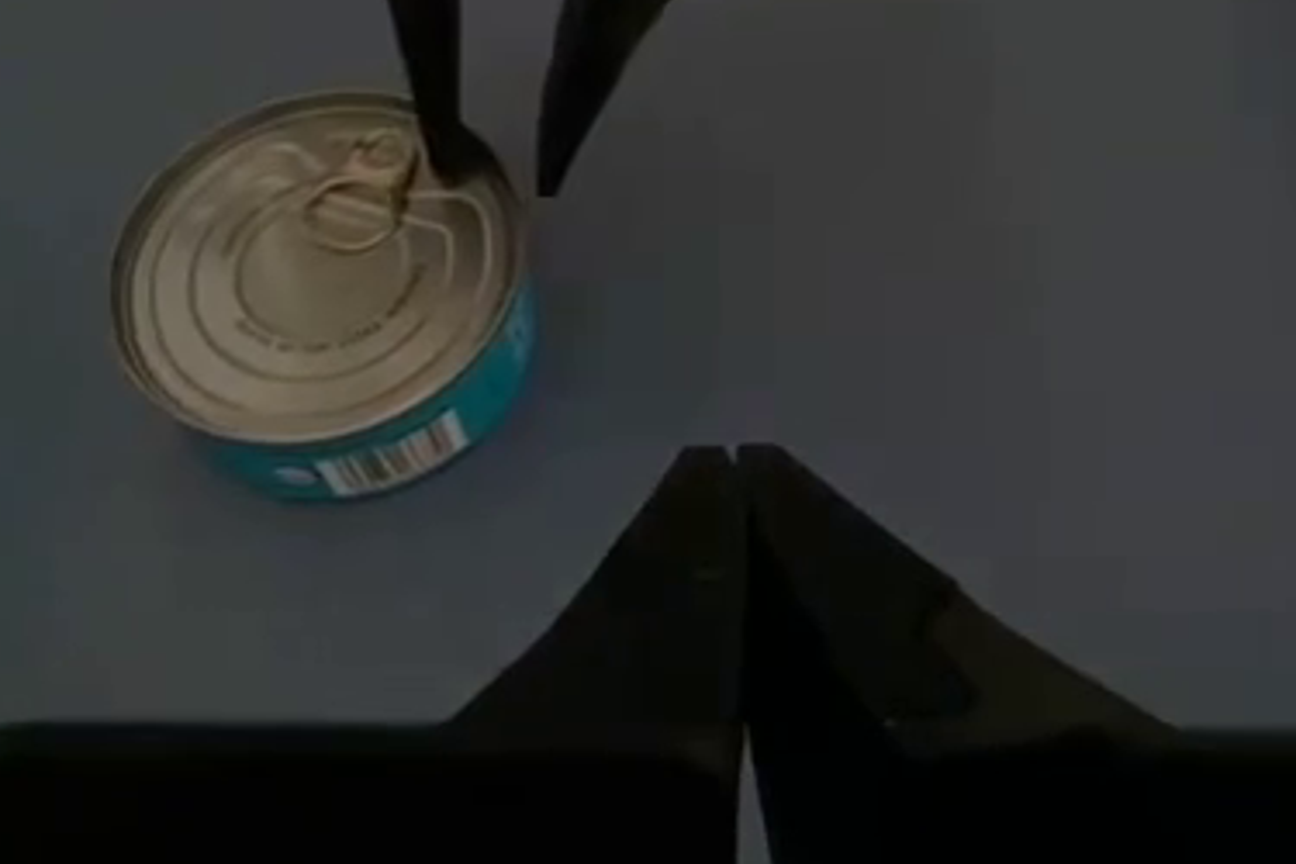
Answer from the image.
**Question:** Reading the photo right to left like a line of Arabic text, do you come to the tin @ <319, 288> after or before the photo's centre?
[A] before [B] after
**Answer:** [B] after

**Question:** The tin @ <319, 288> would fall on which page of a book spread, left or right, if the image is printed as-is?
[A] right [B] left
**Answer:** [B] left

